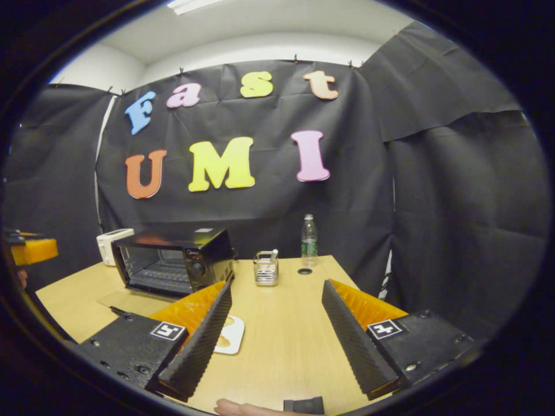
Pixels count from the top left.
the spot at [366, 257] observed depth: 862 millimeters
the spot at [275, 136] vs the spot at [237, 348] farther: the spot at [275, 136]
the spot at [131, 203]/the spot at [218, 238] closer to camera: the spot at [218, 238]
the spot at [303, 73] depth from viewpoint: 931 millimeters
Distance (the spot at [237, 348], the spot at [218, 238]): 351 millimeters
